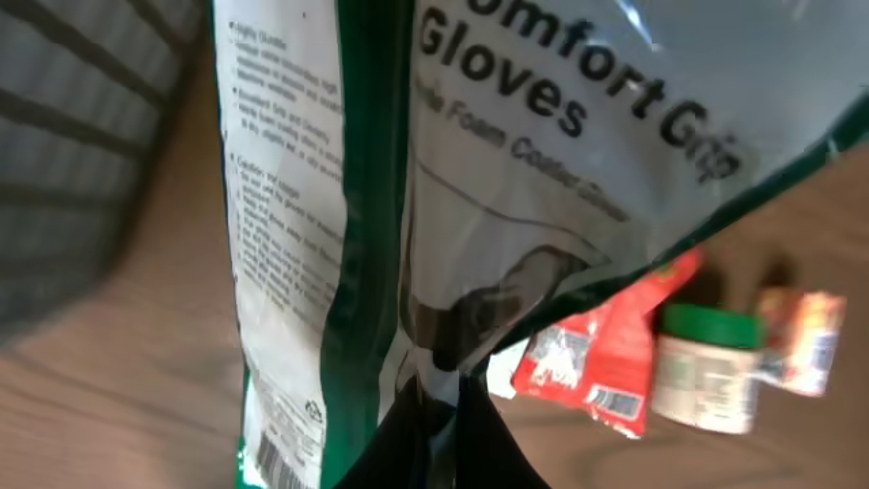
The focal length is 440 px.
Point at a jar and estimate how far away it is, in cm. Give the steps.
Position in the image: (710, 341)
Opposite edges: (700, 427), (714, 310)
Apparent size = √((714 − 700)² + (427 − 310)²) = 118 px
Real size ≈ 8.0 cm
Distance = focal length × real size ÷ apparent size = 440 × 8.0 ÷ 118 = 29.8 cm
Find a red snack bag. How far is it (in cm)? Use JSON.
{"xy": [587, 364], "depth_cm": 31.9}
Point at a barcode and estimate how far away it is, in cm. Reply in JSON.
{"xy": [619, 402], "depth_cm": 32.3}
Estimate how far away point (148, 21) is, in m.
0.236
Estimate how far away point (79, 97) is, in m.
0.208
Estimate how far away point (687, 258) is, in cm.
33.5
